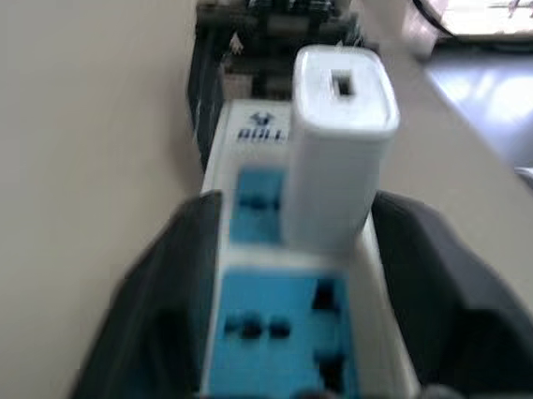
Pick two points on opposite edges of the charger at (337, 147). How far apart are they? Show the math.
True span ~ 2.1 cm
Endpoints: (290, 143), (383, 152)
Span in the image = sqrt((383 - 290)**2 + (152 - 143)**2) = 93 px
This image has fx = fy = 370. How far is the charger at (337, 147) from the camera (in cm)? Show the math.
Depth = focal length * true span / span in the image = 370 * 2.1 / 93 = 8.4 cm
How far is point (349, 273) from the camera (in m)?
0.102
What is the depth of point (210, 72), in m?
0.175
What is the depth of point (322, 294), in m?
0.097
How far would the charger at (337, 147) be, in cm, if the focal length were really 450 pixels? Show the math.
Depth = focal length * true span / span in the image = 450 * 2.1 / 93 = 10.2 cm
